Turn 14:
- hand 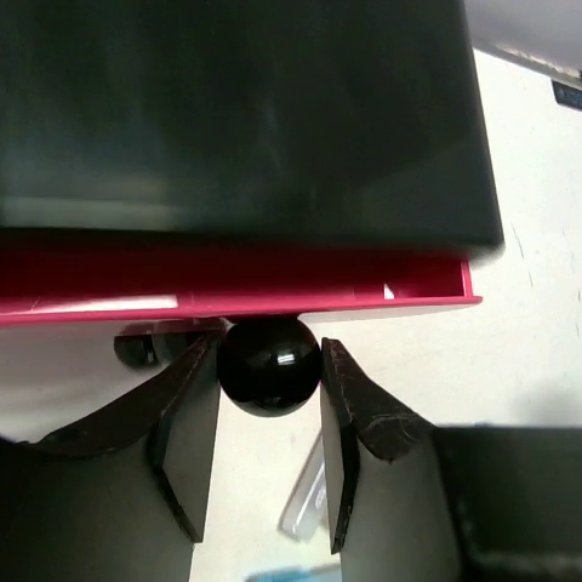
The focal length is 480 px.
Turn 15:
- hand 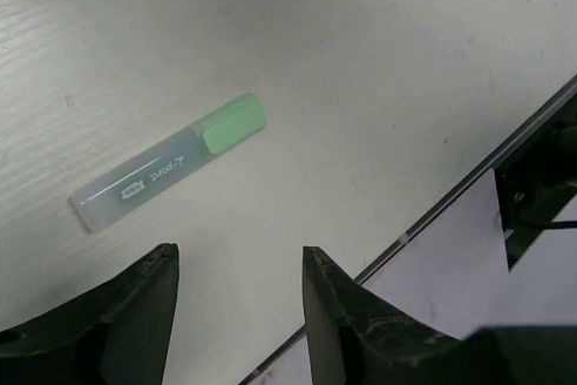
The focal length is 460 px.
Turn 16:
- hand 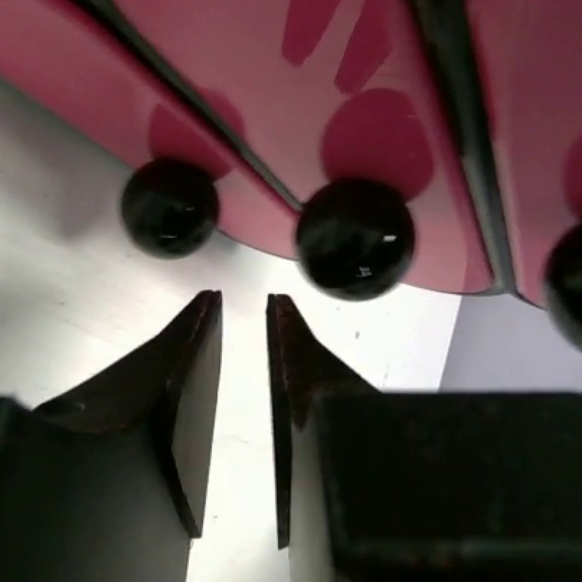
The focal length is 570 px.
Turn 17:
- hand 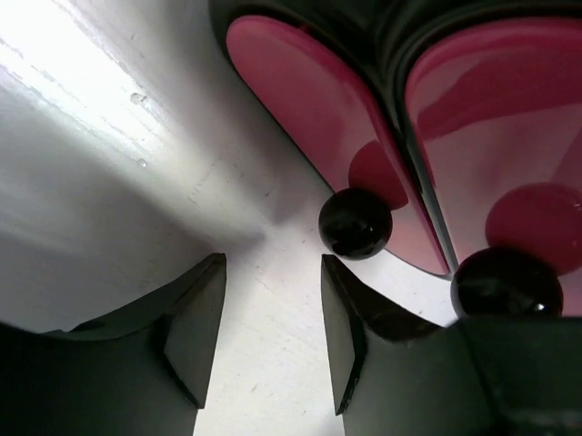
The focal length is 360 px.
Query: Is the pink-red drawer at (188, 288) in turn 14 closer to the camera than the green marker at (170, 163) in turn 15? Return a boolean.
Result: true
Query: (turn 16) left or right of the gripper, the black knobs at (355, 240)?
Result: right
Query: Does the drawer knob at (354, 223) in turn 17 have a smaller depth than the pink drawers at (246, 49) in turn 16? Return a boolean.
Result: false
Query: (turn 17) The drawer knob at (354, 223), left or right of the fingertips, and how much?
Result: right 3.2 centimeters
